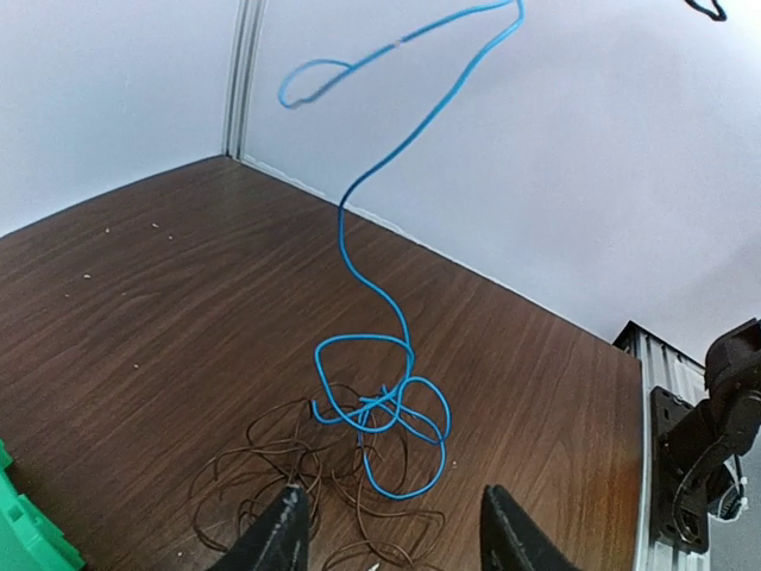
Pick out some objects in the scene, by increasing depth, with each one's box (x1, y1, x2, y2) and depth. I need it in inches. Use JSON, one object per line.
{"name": "brown cable", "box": [187, 399, 446, 571], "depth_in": 9.8}
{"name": "blue cable", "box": [278, 0, 524, 501], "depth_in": 11.5}

